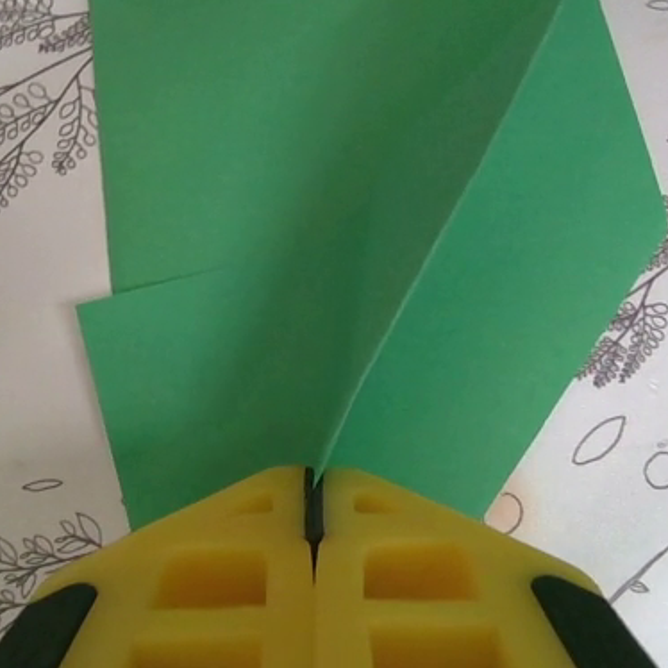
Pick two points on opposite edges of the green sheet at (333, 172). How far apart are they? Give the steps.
True size ≈ 9.6 cm
Endpoints: (106, 172), (651, 172)
Size in the image = 651 − 106 = 545 px
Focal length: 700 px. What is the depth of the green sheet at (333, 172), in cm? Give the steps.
Distance = focal length × true size / size in the image = 700 × 9.6 / 545 = 12.3 cm
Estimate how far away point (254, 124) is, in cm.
11.9
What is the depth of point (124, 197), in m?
0.12
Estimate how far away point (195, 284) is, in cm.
11.3
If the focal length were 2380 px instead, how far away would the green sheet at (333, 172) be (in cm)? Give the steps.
Distance = focal length × true size / size in the image = 2380 × 9.6 / 545 = 41.9 cm
